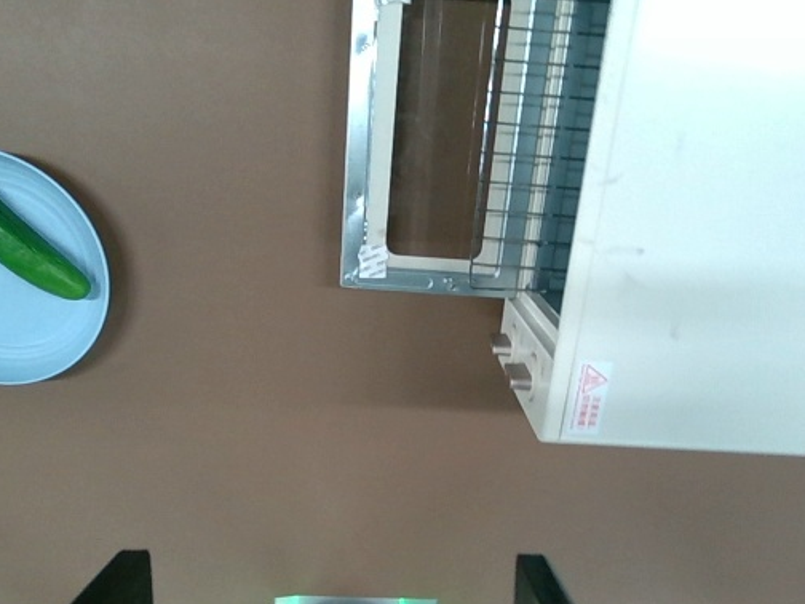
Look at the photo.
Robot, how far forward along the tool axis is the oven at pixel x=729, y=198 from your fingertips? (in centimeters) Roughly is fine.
I'd say 24 cm.
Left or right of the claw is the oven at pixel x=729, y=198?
The answer is right.
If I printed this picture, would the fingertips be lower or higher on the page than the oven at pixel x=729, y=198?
The fingertips are lower in the picture.
